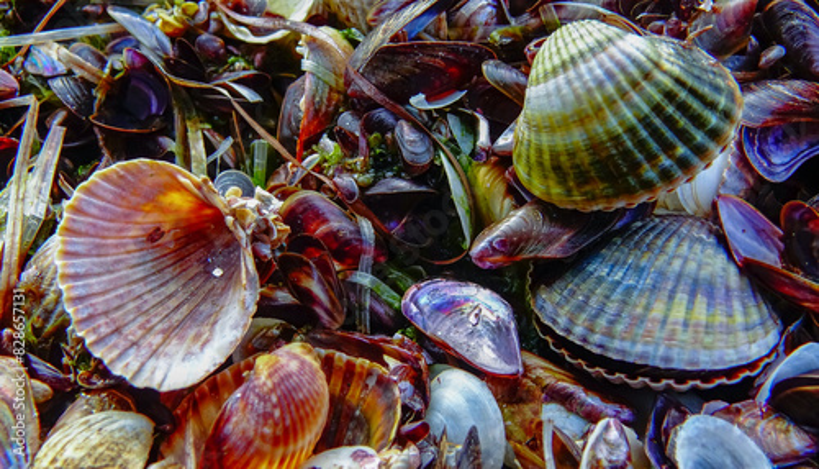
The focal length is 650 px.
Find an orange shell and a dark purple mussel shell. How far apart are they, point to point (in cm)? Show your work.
Orange shell: at (154, 273), depth ≈ 8.4 cm
Dark purple mussel shell: at (539, 233), depth ≈ 8.4 cm
Gap in the image plane ≈ 5.0 cm
Depth gap = 8.4 - 8.4 = 0.0 cm
Total distance = √(gap in the image plane² + depth gap²) = √(5.0² + 0.0²) = 5.0 cm
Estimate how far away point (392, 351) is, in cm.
8.3
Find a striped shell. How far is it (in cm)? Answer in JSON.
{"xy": [660, 309], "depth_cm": 8.0}
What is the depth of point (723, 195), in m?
0.086
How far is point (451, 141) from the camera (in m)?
0.095
